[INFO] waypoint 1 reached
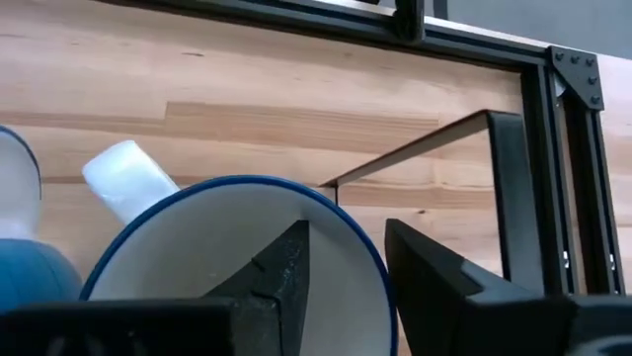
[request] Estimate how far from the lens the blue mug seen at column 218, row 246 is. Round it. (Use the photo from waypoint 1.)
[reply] 11 cm
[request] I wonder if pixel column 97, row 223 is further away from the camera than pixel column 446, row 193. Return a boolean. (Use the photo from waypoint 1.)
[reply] False
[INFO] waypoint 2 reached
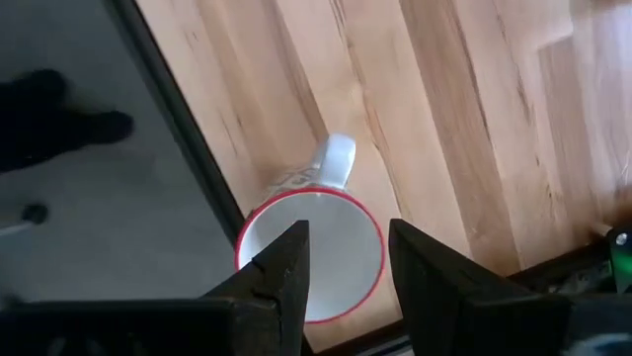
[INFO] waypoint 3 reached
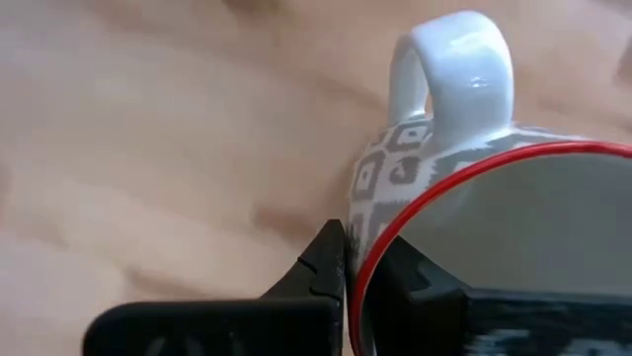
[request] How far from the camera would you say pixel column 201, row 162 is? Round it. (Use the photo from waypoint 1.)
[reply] 23 cm
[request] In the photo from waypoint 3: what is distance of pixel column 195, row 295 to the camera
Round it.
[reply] 18 cm
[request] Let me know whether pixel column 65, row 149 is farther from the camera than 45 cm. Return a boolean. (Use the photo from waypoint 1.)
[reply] False
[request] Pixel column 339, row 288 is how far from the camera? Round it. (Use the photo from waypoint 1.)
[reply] 11 cm
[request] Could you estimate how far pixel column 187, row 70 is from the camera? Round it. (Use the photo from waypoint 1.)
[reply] 24 cm
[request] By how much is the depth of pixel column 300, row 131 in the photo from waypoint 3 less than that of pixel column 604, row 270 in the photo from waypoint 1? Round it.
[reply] 12 cm
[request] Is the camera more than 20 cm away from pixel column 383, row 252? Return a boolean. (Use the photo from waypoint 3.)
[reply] False
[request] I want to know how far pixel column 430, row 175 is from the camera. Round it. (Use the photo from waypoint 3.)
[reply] 7 cm
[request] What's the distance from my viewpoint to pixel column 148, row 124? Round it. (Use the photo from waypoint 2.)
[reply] 81 cm
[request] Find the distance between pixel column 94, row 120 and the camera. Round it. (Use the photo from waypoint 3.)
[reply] 16 cm
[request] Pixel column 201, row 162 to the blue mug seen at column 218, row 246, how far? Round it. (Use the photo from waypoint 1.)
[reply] 14 cm
